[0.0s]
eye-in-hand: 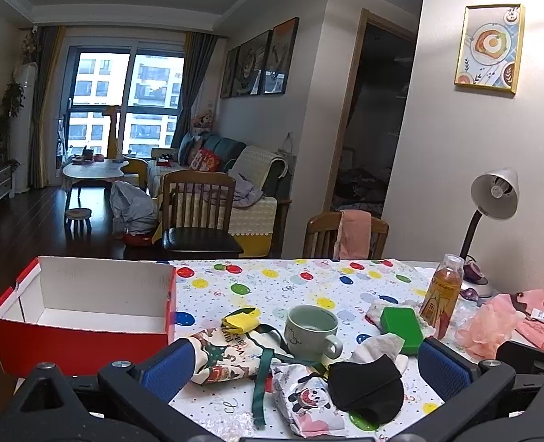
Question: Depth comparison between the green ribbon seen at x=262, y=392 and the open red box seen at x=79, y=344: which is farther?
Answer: The green ribbon.

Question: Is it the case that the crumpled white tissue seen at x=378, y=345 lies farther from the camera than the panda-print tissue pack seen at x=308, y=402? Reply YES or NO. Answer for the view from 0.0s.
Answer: YES.

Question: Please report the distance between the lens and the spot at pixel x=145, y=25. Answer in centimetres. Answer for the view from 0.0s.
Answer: About 384.3 centimeters.

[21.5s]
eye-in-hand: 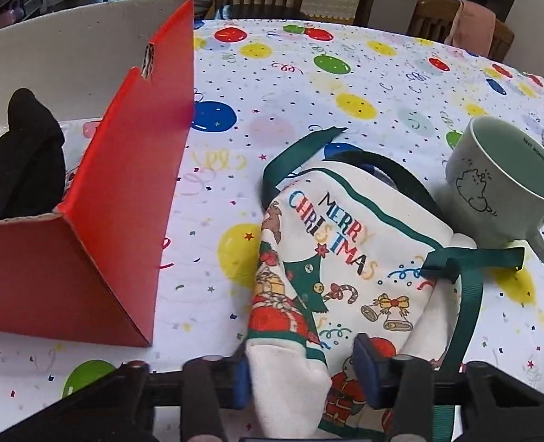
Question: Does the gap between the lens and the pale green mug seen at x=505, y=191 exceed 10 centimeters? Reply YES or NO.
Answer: YES.

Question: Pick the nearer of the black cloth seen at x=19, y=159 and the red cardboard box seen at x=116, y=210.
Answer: The red cardboard box.

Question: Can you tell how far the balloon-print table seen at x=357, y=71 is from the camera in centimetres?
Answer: About 38.4 centimeters.

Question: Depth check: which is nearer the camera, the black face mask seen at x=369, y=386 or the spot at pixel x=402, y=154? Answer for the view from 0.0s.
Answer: The black face mask seen at x=369, y=386.

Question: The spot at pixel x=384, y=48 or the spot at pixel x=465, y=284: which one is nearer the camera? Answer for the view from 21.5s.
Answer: The spot at pixel x=465, y=284.

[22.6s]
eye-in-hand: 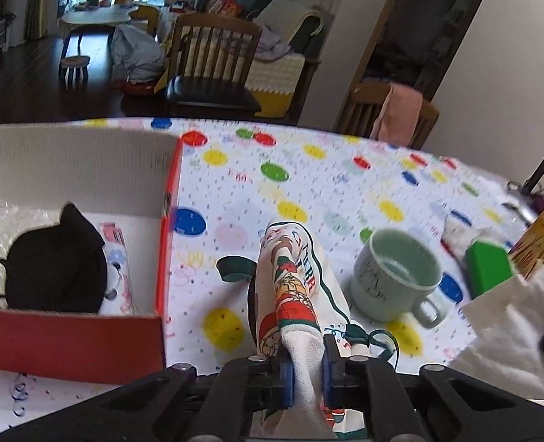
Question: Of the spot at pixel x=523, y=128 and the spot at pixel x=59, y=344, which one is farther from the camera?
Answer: The spot at pixel x=523, y=128.

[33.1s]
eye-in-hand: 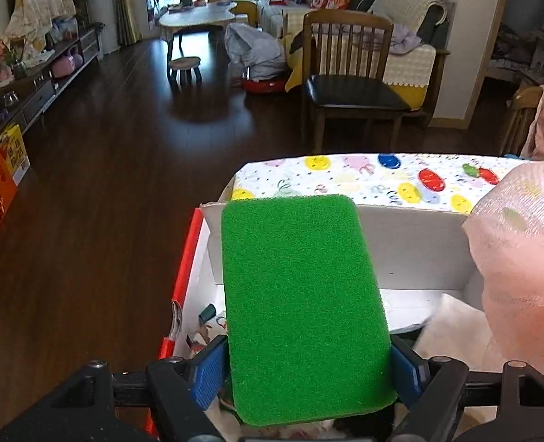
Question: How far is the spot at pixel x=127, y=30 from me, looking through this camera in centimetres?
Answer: About 369.0 centimeters.

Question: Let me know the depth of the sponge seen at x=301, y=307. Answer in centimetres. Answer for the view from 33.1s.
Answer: About 13.4 centimeters.

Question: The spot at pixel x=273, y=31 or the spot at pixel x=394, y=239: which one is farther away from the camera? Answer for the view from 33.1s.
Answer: The spot at pixel x=273, y=31.

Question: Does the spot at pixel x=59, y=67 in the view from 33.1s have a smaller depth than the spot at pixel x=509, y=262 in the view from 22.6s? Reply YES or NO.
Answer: NO.

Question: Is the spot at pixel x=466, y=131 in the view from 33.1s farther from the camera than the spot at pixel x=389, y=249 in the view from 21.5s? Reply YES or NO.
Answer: YES.

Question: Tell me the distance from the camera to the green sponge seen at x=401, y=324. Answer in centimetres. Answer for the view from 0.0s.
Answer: About 62.3 centimeters.

